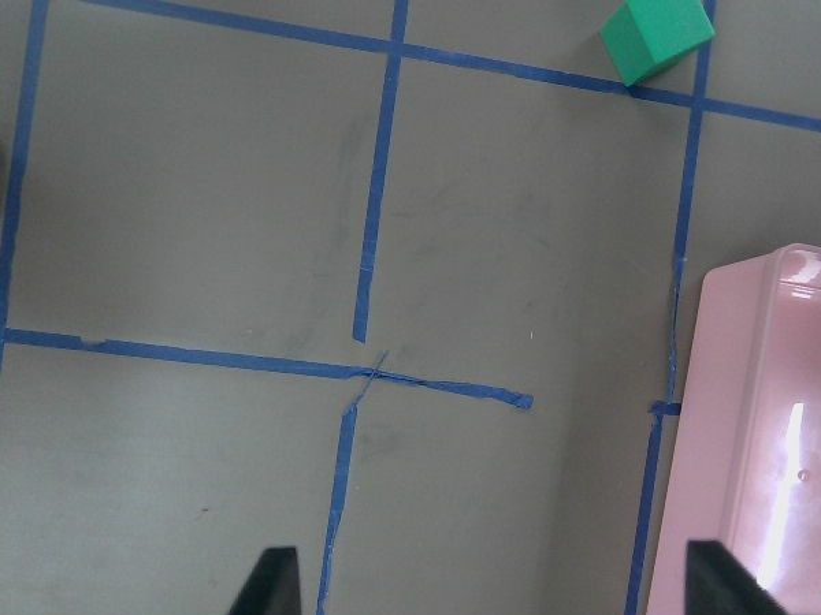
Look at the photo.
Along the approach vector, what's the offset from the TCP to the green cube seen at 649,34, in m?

0.301 m

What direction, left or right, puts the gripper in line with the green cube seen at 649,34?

right

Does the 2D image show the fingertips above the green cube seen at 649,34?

no

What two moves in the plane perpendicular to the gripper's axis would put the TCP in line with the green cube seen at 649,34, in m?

right by 0.128 m, up by 0.231 m

